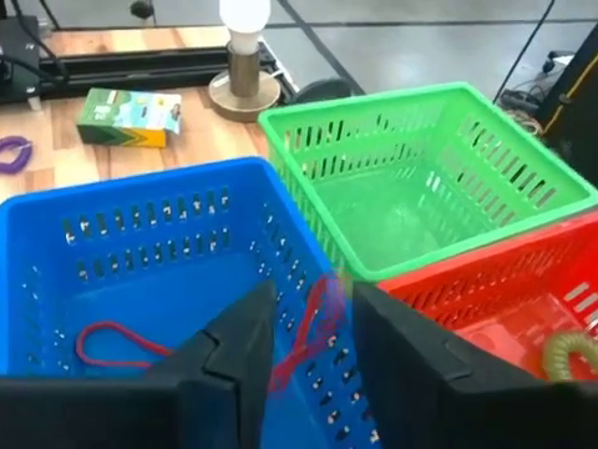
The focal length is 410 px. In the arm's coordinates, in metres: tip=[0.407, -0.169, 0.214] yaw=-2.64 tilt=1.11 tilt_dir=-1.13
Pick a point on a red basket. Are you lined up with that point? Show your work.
Red basket: pixel (588, 270)
Spot straight below the gripper: (281, 405)
Offset right in the image ≈ 0.160 m
Offset up in the image ≈ 0.067 m
Image right, in the arm's axes = (cos(yaw), sin(yaw)) = (cos(-2.64), sin(-2.64)) = (-0.877, -0.481)
Image up, in the arm's axes = (-sin(yaw), cos(yaw)) = (0.481, -0.877)
Move = offset right × image right + offset up × image up = 0.160 × (-0.877, -0.481) + 0.067 × (0.481, -0.877) = (-0.108, -0.136) m
Goal = tip + move = (0.407, -0.169) + (-0.108, -0.136) = (0.299, -0.305) m
Length of the move = √((-0.108)² + (-0.136)²) = 0.174 m
Lined up (within 0.02 m)? 0.174 ≥ 0.02, so no
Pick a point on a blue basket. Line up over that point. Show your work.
Blue basket: pixel (137, 251)
Spot straight below the gripper: (281, 405)
Offset right in the image ≈ -0.072 m
Offset up in the image ≈ 0.061 m
Image right, in the arm's axes = (cos(yaw), sin(yaw)) = (cos(-2.64), sin(-2.64)) = (-0.877, -0.481)
Image up, in the arm's axes = (-sin(yaw), cos(yaw)) = (0.481, -0.877)
Move = offset right × image right + offset up × image up = -0.072 × (-0.877, -0.481) + 0.061 × (0.481, -0.877) = (0.092, -0.019) m
Goal = tip + move = (0.407, -0.169) + (0.092, -0.019) = (0.499, -0.188) m
Length of the move = √(0.092² + (-0.019)²) = 0.094 m
Lined up to begin with (within 0.02 m)? 0.094 ≥ 0.02, so no
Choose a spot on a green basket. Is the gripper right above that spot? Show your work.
Green basket: pixel (419, 178)
Spot straight below the gripper: (281, 405)
Offset right in the image ≈ 0.096 m
Offset up in the image ≈ 0.159 m
Image right, in the arm's axes = (cos(yaw), sin(yaw)) = (cos(-2.64), sin(-2.64)) = (-0.877, -0.481)
Image up, in the arm's axes = (-sin(yaw), cos(yaw)) = (0.481, -0.877)
Move = offset right × image right + offset up × image up = 0.096 × (-0.877, -0.481) + 0.159 × (0.481, -0.877) = (-0.008, -0.186) m
Goal = tip + move = (0.407, -0.169) + (-0.008, -0.186) = (0.399, -0.355) m
Length of the move = √((-0.008)² + (-0.186)²) = 0.186 m
Lined up (within 0.02 m)? 0.186 ≥ 0.02, so no
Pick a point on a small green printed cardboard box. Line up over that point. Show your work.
Small green printed cardboard box: pixel (128, 119)
Spot straight below the gripper: (281, 405)
Offset right in the image ≈ -0.166 m
Offset up in the image ≈ 0.343 m
Image right, in the arm's axes = (cos(yaw), sin(yaw)) = (cos(-2.64), sin(-2.64)) = (-0.877, -0.481)
Image up, in the arm's axes = (-sin(yaw), cos(yaw)) = (0.481, -0.877)
Move = offset right × image right + offset up × image up = -0.166 × (-0.877, -0.481) + 0.343 × (0.481, -0.877) = (0.311, -0.221) m
Goal = tip + move = (0.407, -0.169) + (0.311, -0.221) = (0.718, -0.390) m
Length of the move = √(0.311² + (-0.221)²) = 0.382 m
Lined up to begin with (within 0.02 m)? 0.382 ≥ 0.02, so no
